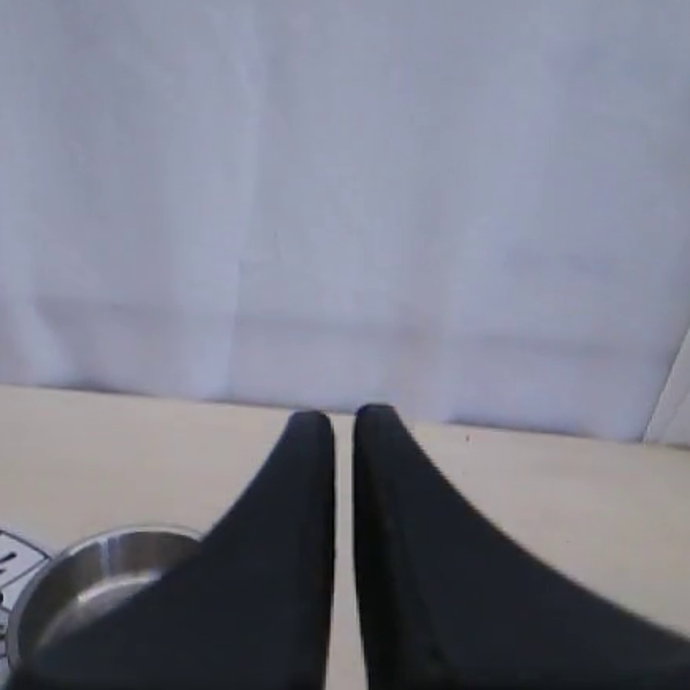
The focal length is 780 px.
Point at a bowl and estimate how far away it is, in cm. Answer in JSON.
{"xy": [114, 564], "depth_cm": 65.5}
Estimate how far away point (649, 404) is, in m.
0.869
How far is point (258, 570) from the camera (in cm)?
7.1
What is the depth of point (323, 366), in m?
0.881
